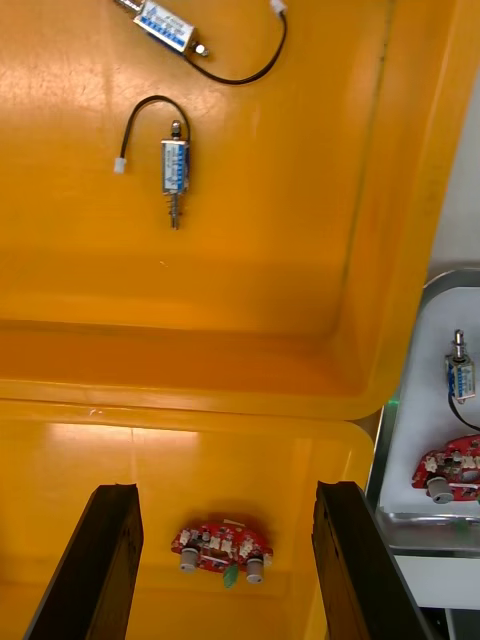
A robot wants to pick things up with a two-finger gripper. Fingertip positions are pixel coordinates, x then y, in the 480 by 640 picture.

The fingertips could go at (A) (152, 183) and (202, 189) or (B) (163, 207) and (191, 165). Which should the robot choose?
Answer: A

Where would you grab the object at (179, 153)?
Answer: [[147, 176], [208, 178]]

